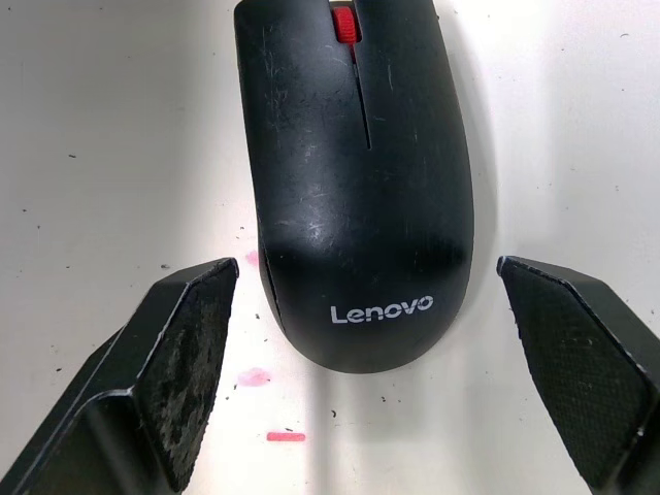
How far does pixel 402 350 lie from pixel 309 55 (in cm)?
8.4

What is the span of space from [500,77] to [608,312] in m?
0.106

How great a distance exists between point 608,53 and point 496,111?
0.050m

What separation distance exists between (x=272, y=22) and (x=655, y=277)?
15.2 centimetres

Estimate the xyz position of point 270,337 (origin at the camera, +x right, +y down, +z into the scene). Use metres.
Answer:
(-0.019, 0.030, 0.132)

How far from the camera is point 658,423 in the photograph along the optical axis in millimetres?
56

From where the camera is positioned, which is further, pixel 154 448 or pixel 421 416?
pixel 421 416

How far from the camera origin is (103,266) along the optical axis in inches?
5.24

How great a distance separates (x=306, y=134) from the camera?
0.106 meters

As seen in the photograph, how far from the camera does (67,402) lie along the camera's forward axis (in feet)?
0.181

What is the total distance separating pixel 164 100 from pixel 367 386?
4.62 inches

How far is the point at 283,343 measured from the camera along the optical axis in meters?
0.132

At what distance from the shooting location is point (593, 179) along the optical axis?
0.466ft

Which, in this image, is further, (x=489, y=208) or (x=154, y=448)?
(x=489, y=208)

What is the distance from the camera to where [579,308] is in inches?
2.76

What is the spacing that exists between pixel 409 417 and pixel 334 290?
0.187ft

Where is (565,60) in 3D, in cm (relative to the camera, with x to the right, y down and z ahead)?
(8.6, -6.8, 14.6)

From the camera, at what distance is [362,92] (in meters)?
0.107

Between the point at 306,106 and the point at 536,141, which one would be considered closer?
the point at 306,106

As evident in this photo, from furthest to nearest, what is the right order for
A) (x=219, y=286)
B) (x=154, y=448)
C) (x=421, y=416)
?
(x=421, y=416), (x=219, y=286), (x=154, y=448)

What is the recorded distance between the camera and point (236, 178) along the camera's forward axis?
0.449ft

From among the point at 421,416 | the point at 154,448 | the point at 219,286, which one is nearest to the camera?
the point at 154,448

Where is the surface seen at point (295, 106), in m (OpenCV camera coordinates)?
(-0.009, -0.037, 0.107)
